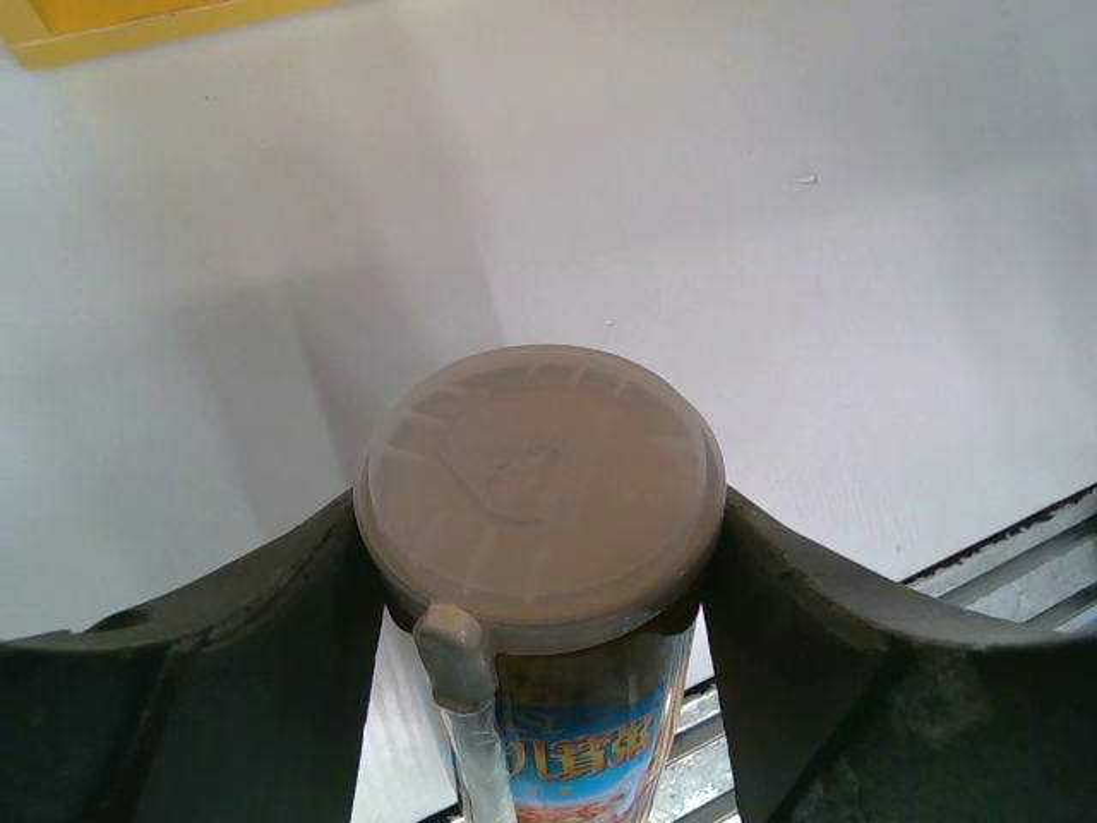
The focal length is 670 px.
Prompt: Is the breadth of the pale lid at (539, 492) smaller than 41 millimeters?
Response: no

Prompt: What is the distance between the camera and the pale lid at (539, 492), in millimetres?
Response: It's 111 millimeters away.

